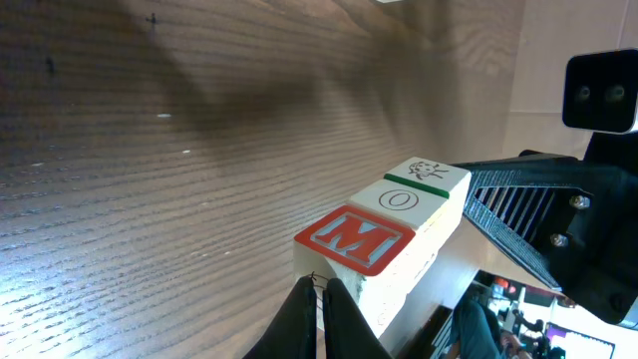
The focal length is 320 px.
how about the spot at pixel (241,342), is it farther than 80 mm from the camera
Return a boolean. true
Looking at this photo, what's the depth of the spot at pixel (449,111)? About 416 mm.
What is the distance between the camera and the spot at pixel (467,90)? It's about 464 mm away.
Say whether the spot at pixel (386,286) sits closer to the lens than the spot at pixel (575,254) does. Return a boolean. true
